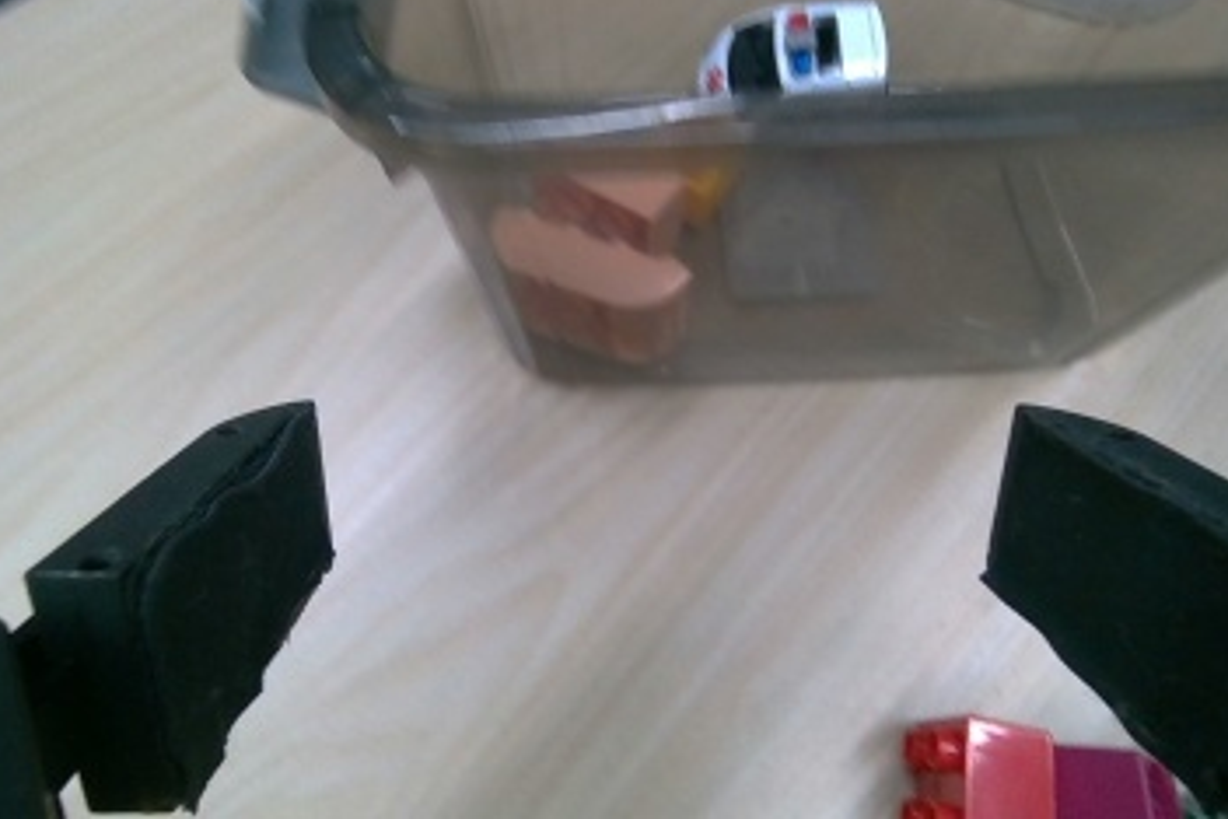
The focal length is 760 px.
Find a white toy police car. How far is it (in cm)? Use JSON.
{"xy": [806, 47], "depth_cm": 24.6}
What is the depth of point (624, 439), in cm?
24.0
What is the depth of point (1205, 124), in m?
0.119
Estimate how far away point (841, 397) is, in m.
0.244
